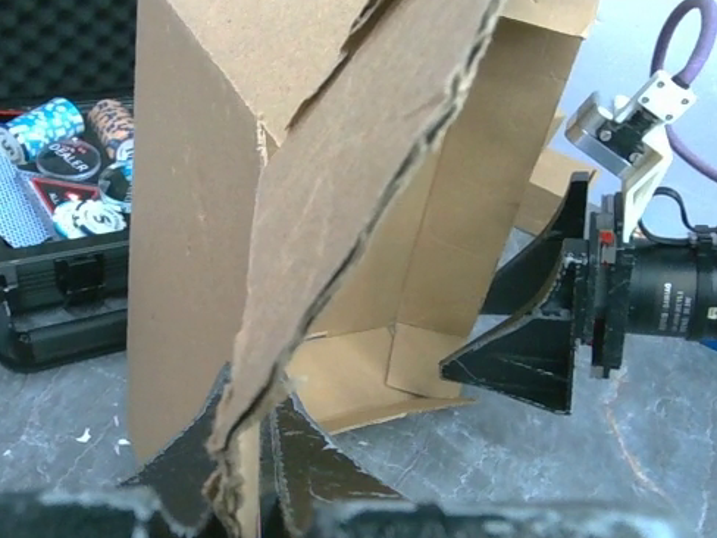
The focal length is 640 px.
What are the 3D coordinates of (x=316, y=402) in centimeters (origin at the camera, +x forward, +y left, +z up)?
(43.4, 3.0, -9.1)

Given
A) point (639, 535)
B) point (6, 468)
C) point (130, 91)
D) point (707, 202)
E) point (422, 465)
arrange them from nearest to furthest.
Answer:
point (639, 535), point (6, 468), point (422, 465), point (130, 91), point (707, 202)

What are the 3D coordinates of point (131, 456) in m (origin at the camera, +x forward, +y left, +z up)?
(0.375, 0.141, -0.117)

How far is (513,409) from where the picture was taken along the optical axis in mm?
491

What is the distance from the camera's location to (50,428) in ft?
1.223

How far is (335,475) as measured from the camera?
0.271 ft

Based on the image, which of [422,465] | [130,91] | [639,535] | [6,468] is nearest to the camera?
[639,535]

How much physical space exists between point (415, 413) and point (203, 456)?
0.386m

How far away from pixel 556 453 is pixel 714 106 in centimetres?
43.8

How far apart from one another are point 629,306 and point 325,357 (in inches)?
7.86

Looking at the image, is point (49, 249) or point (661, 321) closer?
point (661, 321)

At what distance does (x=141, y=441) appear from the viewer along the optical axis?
359mm

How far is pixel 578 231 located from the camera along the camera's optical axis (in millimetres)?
432

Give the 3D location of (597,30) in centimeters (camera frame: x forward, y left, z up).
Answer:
(73.7, -25.1, 25.6)

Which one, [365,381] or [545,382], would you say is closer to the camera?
[545,382]

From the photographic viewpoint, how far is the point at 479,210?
16.80 inches

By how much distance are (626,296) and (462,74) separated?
1.042 feet

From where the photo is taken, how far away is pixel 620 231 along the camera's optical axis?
0.359m

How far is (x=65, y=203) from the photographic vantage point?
0.450 meters

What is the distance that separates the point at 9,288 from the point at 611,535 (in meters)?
0.425

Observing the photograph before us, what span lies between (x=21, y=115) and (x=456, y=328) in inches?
16.08

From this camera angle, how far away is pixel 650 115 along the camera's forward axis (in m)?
0.342

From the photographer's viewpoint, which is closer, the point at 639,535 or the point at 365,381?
the point at 639,535
